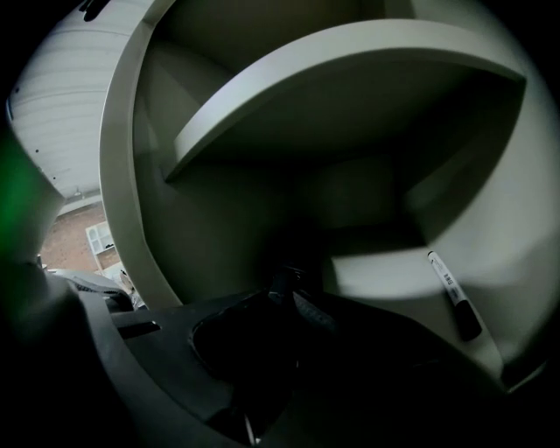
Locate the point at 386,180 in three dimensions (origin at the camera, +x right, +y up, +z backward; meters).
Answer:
(0.277, 0.112, -0.288)

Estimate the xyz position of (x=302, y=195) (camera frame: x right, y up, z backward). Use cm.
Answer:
(6.2, 8.1, -38.6)

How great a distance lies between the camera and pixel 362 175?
1.020 feet

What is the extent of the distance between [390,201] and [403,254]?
0.183 m

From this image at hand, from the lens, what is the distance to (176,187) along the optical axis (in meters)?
0.118

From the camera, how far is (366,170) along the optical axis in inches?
11.95

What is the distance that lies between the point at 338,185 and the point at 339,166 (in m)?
0.050

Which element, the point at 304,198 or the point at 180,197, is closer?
the point at 180,197

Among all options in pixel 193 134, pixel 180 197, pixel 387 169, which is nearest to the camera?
pixel 193 134

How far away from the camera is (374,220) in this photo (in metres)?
0.326

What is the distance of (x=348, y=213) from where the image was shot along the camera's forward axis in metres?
0.351

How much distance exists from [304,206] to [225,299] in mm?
349

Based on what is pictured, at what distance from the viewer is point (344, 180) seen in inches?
13.08

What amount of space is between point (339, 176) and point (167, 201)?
37.0cm

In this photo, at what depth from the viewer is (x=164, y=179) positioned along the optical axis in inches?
4.13

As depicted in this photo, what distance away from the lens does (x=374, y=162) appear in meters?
0.291
